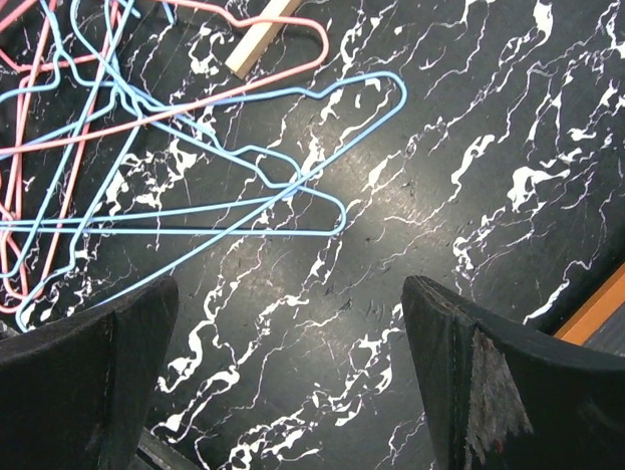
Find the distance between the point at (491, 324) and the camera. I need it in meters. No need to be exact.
0.09 meters
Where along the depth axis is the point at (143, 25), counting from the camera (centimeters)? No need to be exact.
34 centimeters
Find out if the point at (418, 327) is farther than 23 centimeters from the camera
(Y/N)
N
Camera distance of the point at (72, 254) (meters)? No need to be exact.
0.34 meters
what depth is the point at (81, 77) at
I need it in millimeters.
351 millimeters
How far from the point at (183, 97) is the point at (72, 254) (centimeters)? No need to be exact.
17 centimeters
